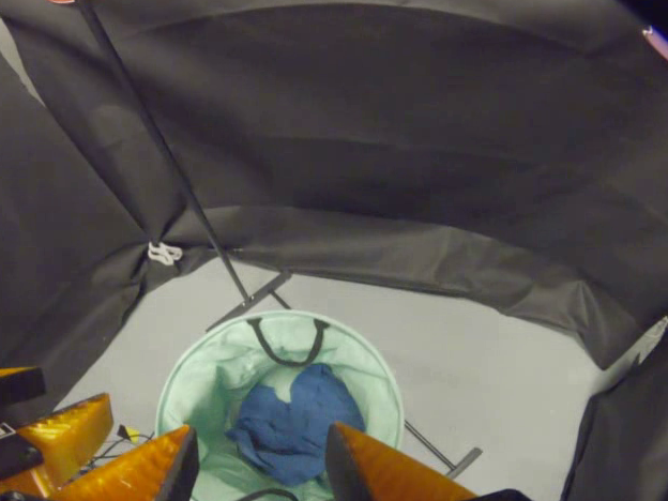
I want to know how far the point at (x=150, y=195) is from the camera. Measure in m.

0.750 m

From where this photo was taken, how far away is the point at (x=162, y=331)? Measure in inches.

40.9 in

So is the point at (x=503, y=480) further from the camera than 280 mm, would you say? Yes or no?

yes

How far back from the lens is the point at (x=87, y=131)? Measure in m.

0.558 m

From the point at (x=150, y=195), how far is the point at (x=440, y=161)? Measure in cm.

66.3 cm

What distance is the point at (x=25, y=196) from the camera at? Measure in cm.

64.2 cm

